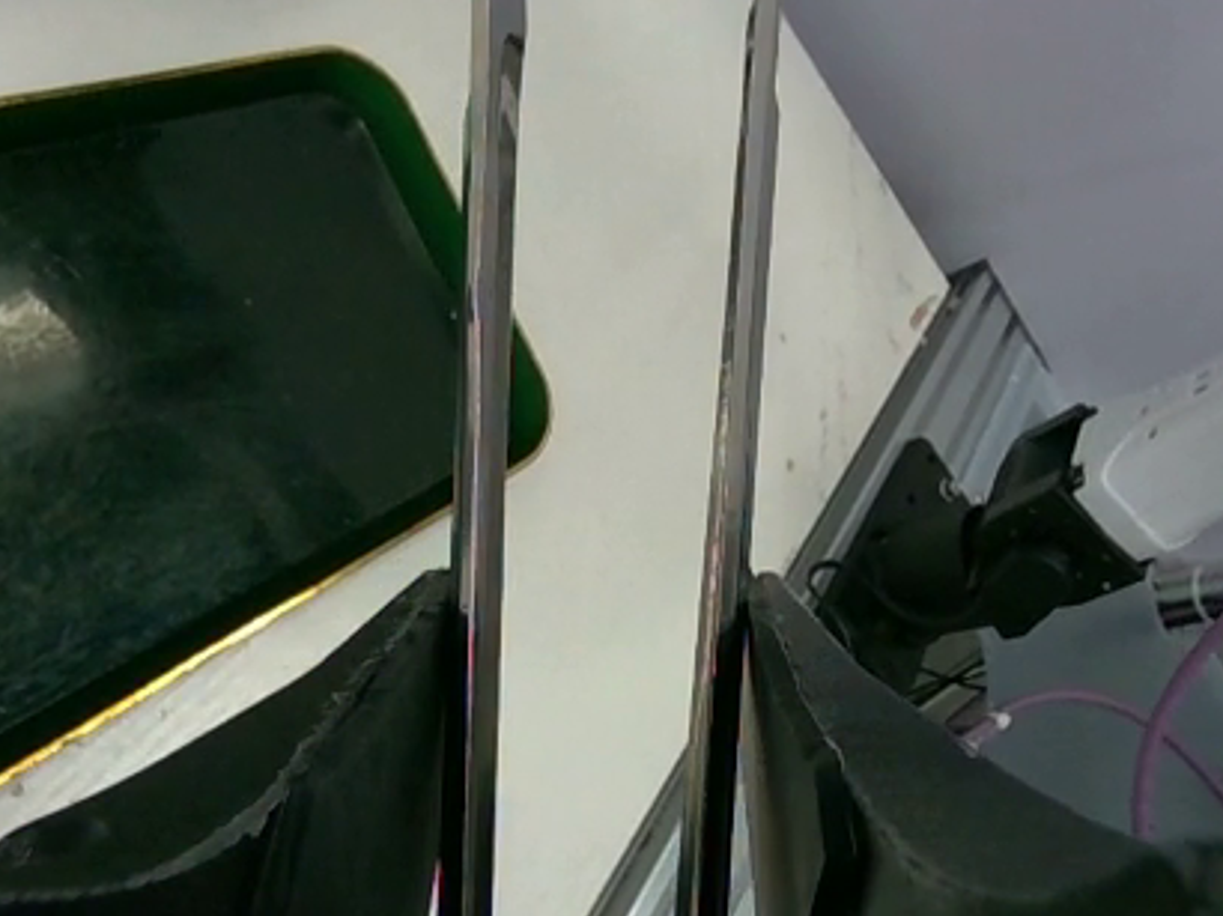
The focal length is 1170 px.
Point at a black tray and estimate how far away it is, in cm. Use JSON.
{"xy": [79, 374], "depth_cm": 36.9}
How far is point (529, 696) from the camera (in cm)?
46.0
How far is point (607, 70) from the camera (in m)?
0.61
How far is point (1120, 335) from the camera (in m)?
0.83
